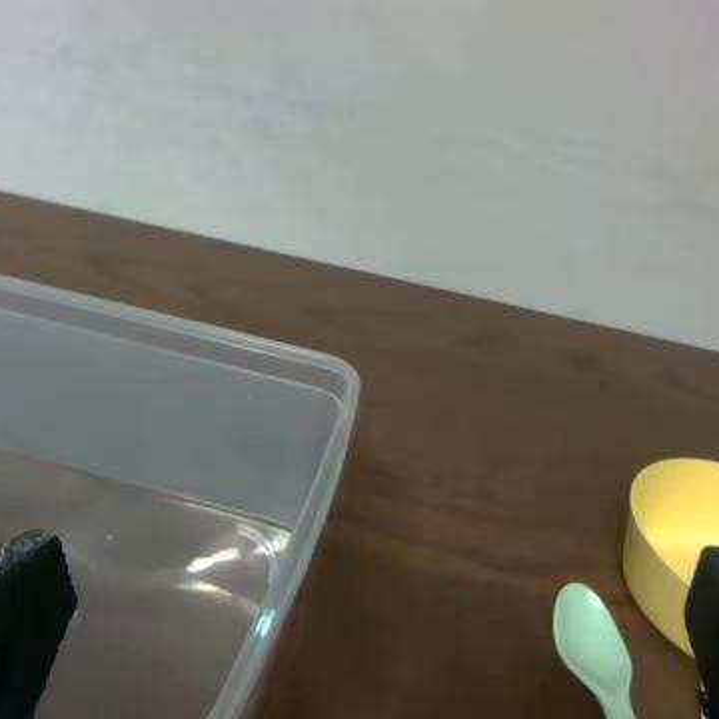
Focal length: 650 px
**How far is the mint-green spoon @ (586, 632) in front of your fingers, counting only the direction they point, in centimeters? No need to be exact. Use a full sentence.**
The remaining forward travel before the fingers are even with the mint-green spoon @ (586, 632) is 14 cm.

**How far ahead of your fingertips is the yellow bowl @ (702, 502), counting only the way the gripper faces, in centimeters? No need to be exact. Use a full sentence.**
Along the gripper's pointing direction, the yellow bowl @ (702, 502) lies ahead of the fingertips by 22 cm.

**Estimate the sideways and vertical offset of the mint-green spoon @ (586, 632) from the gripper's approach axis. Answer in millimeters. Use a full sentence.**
To line the gripper up with the mint-green spoon @ (586, 632) in its own frame, it should move 98 mm right and 165 mm down.

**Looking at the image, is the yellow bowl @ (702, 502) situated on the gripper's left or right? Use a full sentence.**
Relative to the gripper, the yellow bowl @ (702, 502) is on the right.

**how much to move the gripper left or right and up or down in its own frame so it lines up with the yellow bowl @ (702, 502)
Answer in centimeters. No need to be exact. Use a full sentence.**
To line the gripper up with the yellow bowl @ (702, 502) in its own frame, it should move 18 cm right and 15 cm down.

